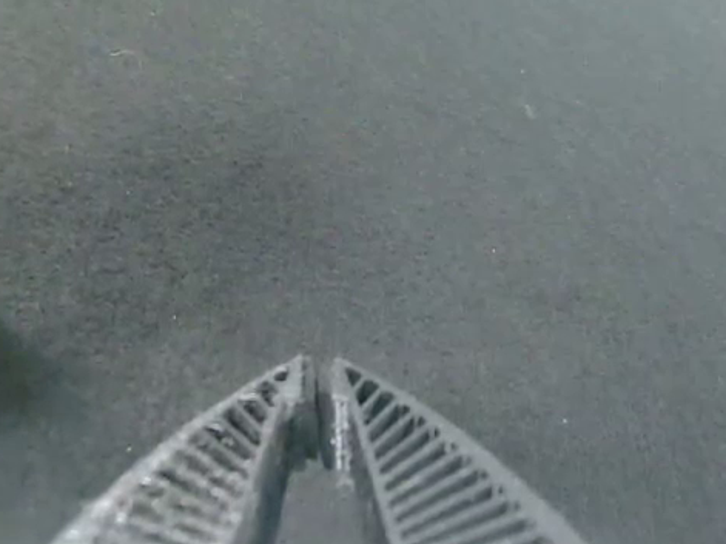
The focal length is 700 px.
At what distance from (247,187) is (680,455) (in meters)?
0.156

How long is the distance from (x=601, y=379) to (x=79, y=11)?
22.9cm

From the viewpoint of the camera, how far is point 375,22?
29.1 centimetres

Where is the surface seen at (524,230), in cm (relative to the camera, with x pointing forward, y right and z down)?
(24.2, 5.6, -1.4)

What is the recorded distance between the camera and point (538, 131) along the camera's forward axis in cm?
27.0

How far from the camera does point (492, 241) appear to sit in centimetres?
23.7

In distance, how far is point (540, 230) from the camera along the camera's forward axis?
24.3cm

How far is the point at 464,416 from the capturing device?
0.200m

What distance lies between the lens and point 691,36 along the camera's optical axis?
0.323 m

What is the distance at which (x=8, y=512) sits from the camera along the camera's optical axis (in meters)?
0.168

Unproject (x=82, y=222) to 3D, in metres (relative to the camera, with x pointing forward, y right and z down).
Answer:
(0.215, -0.086, -0.015)

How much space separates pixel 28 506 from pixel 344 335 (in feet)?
0.301

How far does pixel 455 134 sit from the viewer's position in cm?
26.2

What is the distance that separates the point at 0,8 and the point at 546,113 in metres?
0.211

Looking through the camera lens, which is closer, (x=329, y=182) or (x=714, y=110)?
(x=329, y=182)

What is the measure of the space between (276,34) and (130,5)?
5.8 centimetres

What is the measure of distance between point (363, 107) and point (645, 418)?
5.69 inches

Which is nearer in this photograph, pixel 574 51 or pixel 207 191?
pixel 207 191

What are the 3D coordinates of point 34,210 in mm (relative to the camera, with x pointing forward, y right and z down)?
(214, -100, -19)

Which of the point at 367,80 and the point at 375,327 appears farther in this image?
the point at 367,80

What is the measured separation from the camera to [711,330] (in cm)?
23.1
